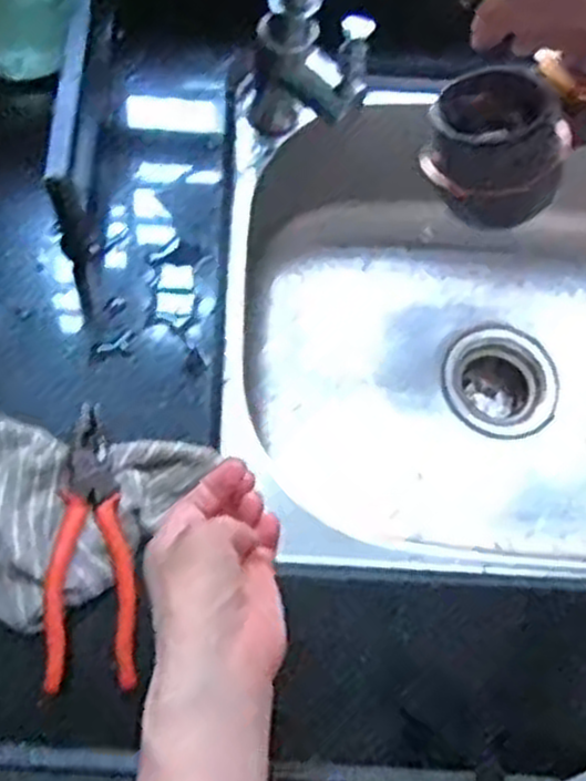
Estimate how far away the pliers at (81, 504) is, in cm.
56.3
